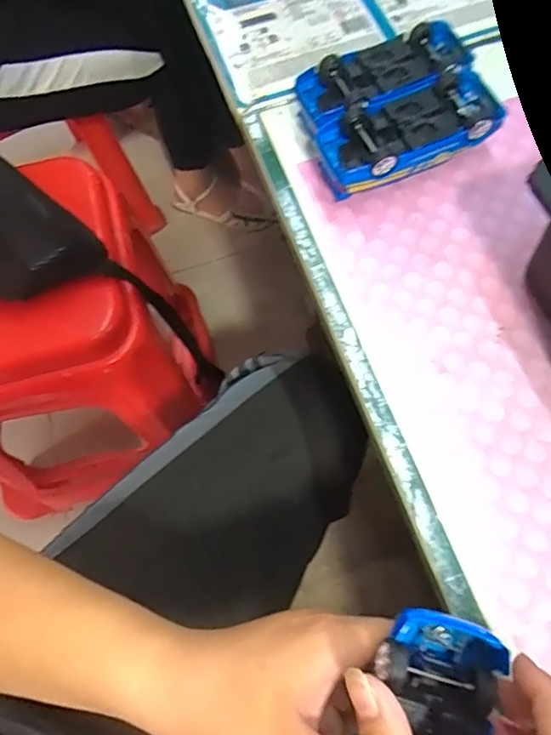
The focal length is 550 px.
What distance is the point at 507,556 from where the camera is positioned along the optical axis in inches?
12.40

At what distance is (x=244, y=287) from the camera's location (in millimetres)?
1237

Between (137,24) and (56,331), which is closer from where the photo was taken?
(56,331)

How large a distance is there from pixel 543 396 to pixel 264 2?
1.444 feet

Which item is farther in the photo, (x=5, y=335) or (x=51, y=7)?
(x=51, y=7)

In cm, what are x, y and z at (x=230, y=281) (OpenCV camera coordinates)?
(-10.3, -19.5, 124.6)

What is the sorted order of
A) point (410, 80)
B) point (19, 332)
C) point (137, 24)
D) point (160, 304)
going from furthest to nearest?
point (137, 24)
point (160, 304)
point (19, 332)
point (410, 80)

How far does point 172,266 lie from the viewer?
1.390 meters

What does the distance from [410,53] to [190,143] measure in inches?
33.20

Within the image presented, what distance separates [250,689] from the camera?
0.240m

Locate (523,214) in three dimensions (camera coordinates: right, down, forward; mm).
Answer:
(185, -114, 413)

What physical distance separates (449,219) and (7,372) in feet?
1.618

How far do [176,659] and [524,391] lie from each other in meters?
0.256

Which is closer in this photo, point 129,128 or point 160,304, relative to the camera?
point 160,304

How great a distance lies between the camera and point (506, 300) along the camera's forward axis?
0.382 metres

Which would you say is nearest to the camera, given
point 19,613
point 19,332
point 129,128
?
point 19,613

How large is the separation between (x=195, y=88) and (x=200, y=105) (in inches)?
1.18

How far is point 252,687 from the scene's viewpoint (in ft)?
0.789

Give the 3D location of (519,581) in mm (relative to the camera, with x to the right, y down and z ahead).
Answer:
(137, 120, 310)

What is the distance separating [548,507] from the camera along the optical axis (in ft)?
1.065

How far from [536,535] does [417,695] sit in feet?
0.400

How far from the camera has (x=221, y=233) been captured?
4.467ft

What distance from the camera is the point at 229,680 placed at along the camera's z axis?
24.3 cm
